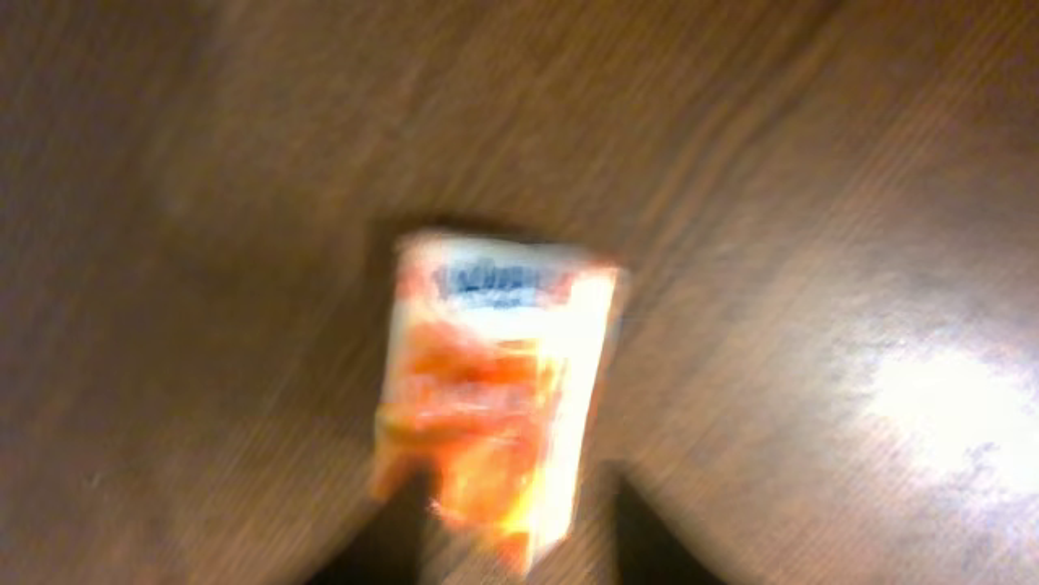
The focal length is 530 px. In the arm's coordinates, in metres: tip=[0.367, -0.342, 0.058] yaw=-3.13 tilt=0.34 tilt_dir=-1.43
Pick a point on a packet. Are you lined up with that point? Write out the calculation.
Packet: at (507, 306)
Where the gripper would land: (521, 417)
Error right in the image ≈ -0.004 m
Error up in the image ≈ 0.027 m
Image right, in the arm's axes = (cos(yaw), sin(yaw)) = (cos(-3.13), sin(-3.13)) = (-1.000, -0.012)
Image up, in the arm's axes = (-sin(yaw), cos(yaw)) = (0.012, -1.000)
Move = error right * image right + error up * image up = -0.004 * (-1.000, -0.012) + 0.027 * (0.012, -1.000) = (0.004, -0.027) m
Target = tip + move = (0.367, -0.342) + (0.004, -0.027) = (0.371, -0.369) m
Distance to move = sqrt(0.004^2 + (-0.027)^2) = 0.027 m
Lined up (within 0.02 m)? 0.027 >= 0.02, so no
